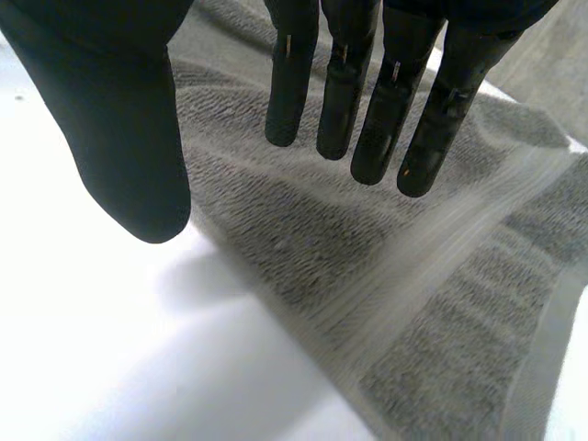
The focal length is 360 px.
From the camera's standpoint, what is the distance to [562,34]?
21.38 inches

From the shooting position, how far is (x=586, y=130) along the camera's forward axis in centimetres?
54.6

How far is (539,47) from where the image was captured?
56.8 cm

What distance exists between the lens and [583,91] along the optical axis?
54.0cm

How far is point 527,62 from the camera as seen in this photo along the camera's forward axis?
0.584 meters

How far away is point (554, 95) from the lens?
1.861 feet
